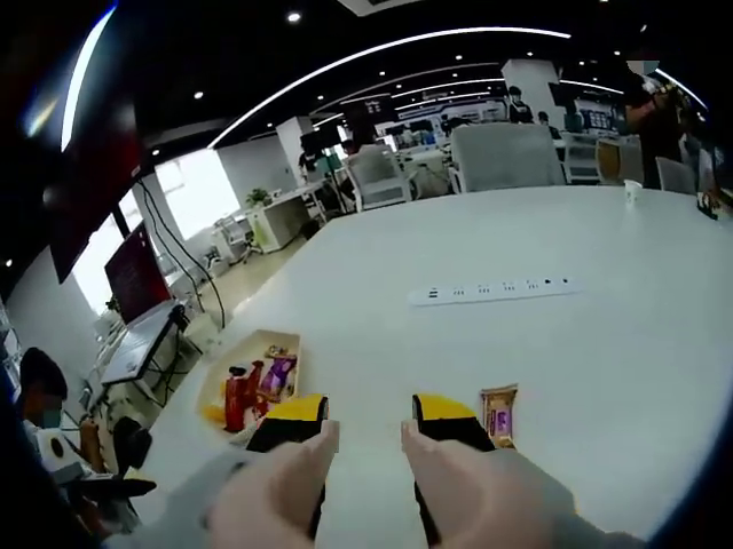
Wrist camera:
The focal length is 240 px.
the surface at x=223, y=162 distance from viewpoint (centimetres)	421
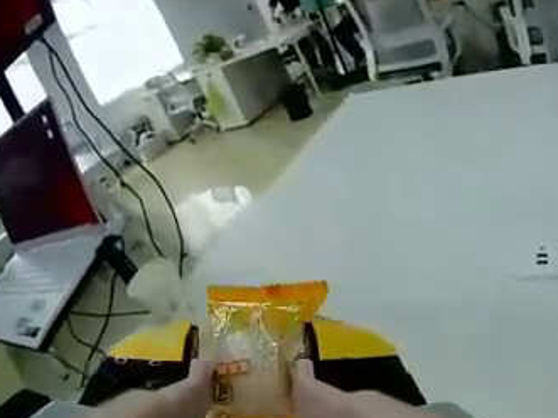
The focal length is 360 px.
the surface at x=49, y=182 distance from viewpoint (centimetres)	54
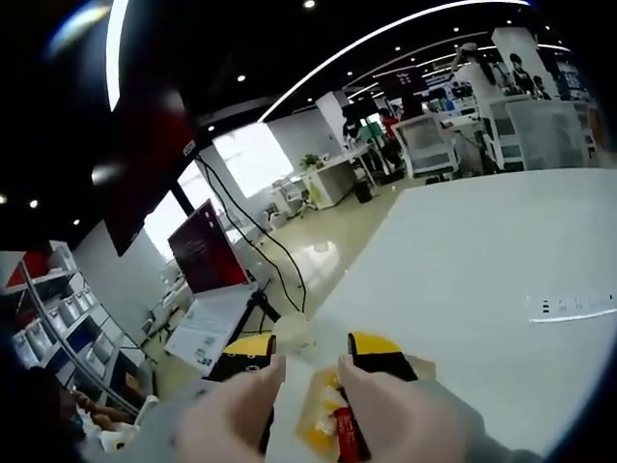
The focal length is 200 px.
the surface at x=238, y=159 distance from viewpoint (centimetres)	451
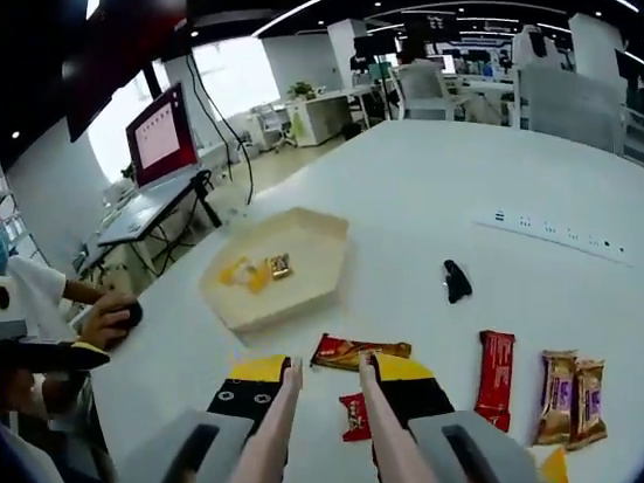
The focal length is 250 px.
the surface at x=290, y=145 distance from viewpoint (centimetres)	426
